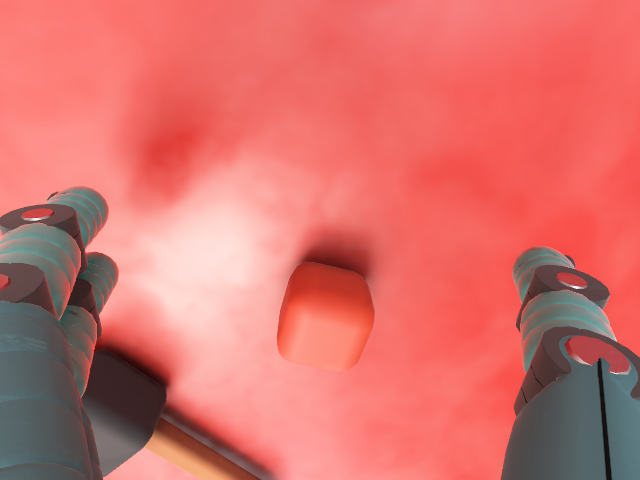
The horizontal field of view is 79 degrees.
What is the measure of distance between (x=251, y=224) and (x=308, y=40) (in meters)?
0.072

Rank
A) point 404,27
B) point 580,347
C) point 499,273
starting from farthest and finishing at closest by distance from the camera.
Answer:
point 499,273, point 404,27, point 580,347

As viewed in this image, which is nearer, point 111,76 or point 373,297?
point 111,76

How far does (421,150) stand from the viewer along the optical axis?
148 millimetres

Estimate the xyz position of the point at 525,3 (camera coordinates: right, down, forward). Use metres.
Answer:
(0.068, -0.079, 0.128)

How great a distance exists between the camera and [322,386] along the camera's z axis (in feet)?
0.660

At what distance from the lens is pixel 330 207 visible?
158 mm

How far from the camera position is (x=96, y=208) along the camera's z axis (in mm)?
113

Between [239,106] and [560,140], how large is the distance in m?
0.122

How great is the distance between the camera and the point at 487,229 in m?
0.164

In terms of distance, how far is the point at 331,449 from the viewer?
0.223 meters

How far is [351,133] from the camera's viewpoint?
0.145 metres

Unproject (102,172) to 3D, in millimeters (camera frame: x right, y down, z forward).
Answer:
(-85, -26, 150)

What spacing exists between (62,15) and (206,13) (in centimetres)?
4.7

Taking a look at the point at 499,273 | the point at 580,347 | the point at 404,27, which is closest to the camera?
the point at 580,347

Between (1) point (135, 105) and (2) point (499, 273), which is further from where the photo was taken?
(2) point (499, 273)

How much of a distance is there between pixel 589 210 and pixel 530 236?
0.025 m

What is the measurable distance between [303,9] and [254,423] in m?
0.199

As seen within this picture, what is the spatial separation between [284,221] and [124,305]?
8.6 cm

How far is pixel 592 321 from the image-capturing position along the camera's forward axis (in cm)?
8.9

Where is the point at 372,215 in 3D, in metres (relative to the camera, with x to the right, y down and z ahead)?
(0.022, -0.010, 0.160)

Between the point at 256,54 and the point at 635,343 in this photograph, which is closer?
the point at 256,54

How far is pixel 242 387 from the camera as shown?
200 mm
